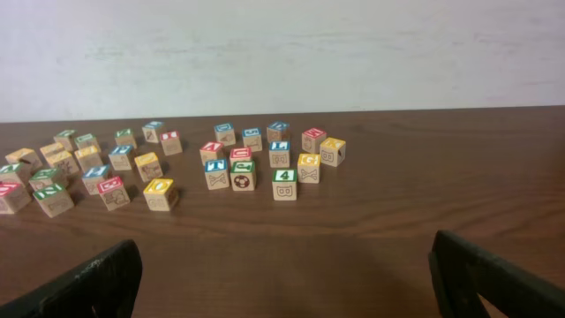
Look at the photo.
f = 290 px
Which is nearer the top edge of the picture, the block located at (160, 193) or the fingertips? The block located at (160, 193) is closer to the top edge than the fingertips.
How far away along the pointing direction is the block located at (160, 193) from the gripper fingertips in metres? 0.233m from the fingertips.
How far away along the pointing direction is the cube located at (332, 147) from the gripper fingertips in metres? 0.324m from the fingertips.
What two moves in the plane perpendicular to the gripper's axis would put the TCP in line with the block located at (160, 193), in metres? Move the gripper 0.150m left and 0.117m down.
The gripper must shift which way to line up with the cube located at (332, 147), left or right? I'd say right.
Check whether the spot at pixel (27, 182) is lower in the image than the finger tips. No.
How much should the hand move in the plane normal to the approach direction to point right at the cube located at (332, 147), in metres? Move the gripper 0.076m right and 0.092m down.
